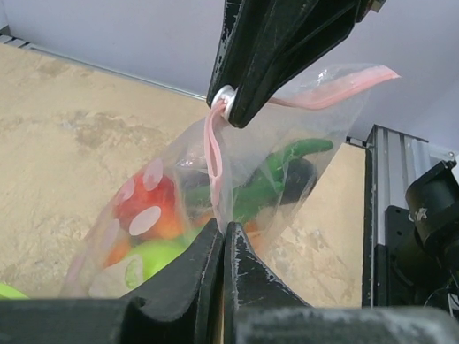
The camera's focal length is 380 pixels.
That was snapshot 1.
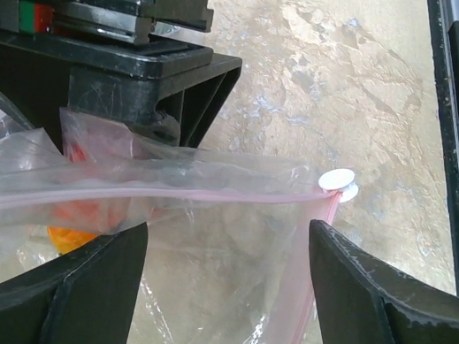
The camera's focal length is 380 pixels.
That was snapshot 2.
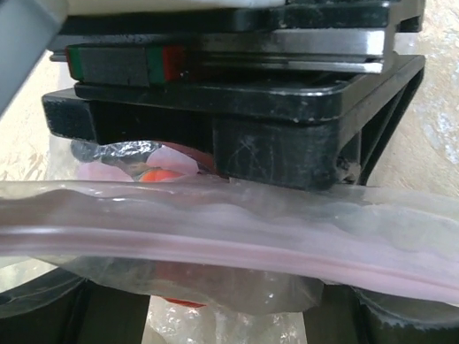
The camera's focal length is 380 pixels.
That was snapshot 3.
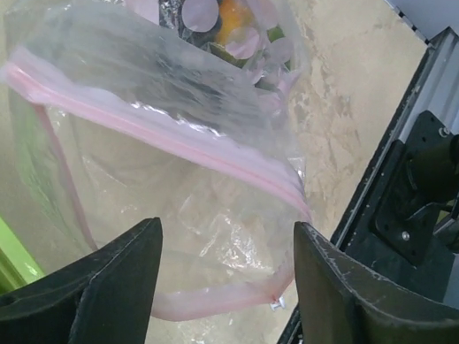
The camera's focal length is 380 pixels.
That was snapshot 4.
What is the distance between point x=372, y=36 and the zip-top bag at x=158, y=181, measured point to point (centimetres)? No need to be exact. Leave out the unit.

36

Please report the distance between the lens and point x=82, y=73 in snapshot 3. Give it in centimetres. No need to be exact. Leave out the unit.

8

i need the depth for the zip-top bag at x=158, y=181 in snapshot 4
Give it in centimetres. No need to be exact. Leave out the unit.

31

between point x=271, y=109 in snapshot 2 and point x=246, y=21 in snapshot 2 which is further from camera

point x=246, y=21 in snapshot 2

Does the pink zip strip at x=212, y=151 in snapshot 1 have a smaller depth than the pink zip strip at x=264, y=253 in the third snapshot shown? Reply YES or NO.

NO.

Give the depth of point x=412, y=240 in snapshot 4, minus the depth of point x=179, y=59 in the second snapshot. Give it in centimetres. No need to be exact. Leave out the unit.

29

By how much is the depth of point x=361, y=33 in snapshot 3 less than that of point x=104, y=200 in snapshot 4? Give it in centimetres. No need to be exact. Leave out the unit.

23

